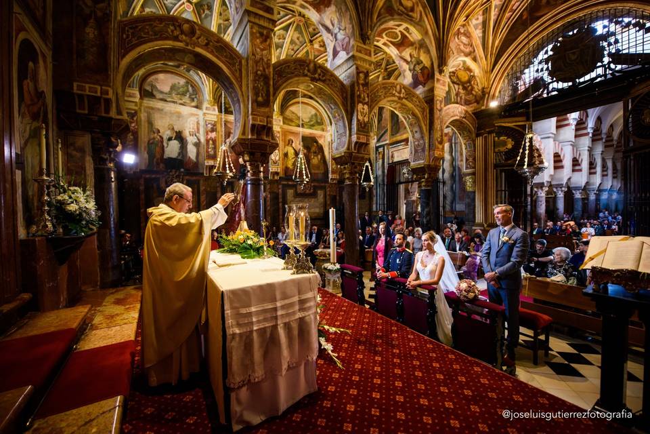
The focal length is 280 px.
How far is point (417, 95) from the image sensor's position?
10.1m

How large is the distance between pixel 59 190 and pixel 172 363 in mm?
3420

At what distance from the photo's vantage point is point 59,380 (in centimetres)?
237

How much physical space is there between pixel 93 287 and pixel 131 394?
4.10 meters

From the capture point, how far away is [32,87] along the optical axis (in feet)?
13.0

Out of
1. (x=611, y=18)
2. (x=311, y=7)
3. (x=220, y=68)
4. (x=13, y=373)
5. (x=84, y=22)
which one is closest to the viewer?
(x=13, y=373)

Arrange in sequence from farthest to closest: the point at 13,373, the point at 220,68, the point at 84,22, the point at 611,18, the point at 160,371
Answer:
the point at 611,18 → the point at 220,68 → the point at 84,22 → the point at 160,371 → the point at 13,373

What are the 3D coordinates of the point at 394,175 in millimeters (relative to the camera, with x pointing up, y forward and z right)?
(2817, 18953, 4773)

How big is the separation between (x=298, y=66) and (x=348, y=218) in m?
4.65

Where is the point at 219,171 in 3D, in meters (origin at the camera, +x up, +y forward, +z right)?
(1.43, 8.77, -3.35)

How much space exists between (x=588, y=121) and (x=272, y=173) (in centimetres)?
2017

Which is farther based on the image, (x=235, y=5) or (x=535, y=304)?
(x=235, y=5)

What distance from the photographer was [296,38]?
44.4ft

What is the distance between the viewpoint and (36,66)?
420 centimetres

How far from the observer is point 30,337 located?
8.91 ft

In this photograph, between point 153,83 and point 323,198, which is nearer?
point 153,83

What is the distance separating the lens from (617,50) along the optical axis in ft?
32.7

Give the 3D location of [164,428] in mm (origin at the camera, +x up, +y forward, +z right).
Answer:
(-1756, 2295, -1339)

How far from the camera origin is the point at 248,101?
692 centimetres

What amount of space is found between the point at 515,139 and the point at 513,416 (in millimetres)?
13345

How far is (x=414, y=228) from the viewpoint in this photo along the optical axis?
11539 millimetres

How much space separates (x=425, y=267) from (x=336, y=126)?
19.0ft

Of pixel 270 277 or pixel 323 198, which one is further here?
pixel 323 198
